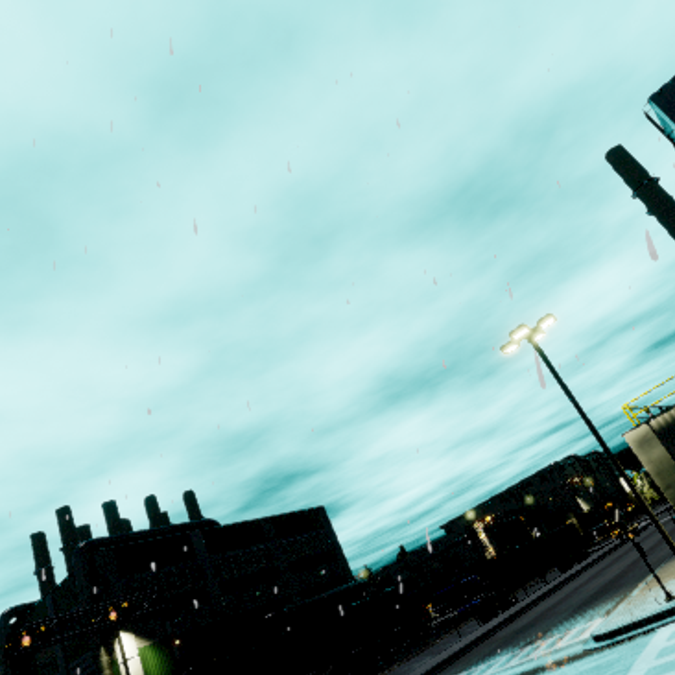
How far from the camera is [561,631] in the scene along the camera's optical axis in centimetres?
2350

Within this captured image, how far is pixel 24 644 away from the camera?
25.1 m

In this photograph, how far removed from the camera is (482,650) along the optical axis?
29656 mm

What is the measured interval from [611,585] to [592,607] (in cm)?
543

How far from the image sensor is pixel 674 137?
2625 centimetres

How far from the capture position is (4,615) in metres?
47.9

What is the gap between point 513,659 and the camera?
2246cm

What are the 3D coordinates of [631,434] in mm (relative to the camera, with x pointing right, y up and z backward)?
(10815, -3591, -22209)

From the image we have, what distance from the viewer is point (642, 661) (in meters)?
13.8

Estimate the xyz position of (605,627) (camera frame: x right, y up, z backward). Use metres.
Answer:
(8.04, -8.77, -18.13)

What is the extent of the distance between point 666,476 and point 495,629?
18.4 m

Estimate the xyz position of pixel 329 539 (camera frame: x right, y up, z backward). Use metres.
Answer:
(-0.97, -20.16, -58.93)

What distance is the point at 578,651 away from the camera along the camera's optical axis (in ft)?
59.7

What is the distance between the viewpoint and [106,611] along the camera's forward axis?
94.3ft
